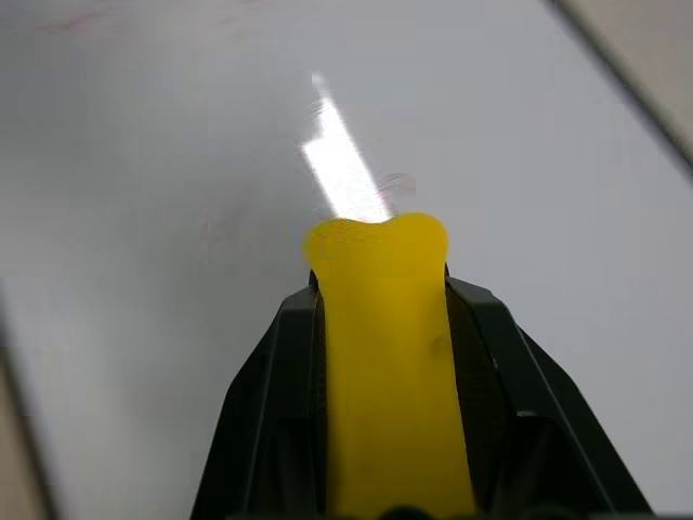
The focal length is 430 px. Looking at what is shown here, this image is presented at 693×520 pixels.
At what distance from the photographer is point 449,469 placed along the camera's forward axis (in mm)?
74

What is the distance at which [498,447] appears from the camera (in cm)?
6.3

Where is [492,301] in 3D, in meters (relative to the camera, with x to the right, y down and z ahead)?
(0.028, 0.008, 0.080)

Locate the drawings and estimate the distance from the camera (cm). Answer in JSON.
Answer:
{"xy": [397, 184], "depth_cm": 14.0}

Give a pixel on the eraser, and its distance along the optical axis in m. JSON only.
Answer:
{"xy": [384, 359], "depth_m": 0.083}

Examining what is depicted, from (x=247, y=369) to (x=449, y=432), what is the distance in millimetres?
38

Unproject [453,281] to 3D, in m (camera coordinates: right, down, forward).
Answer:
(0.024, 0.005, 0.093)

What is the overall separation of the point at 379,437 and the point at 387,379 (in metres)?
0.01

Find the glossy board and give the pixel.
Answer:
(164, 217)

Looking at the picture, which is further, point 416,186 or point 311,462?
point 416,186

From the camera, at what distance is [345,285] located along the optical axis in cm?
9.0

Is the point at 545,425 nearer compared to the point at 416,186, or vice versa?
the point at 545,425

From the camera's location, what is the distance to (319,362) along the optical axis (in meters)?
0.07

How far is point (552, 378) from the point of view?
0.07 m

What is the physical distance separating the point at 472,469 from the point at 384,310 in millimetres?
33

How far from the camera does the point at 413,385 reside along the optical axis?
80 mm

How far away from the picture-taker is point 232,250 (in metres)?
0.13

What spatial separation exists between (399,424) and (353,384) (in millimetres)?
11

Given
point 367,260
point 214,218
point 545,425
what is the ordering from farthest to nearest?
point 214,218, point 367,260, point 545,425

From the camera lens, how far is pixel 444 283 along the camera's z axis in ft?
0.30
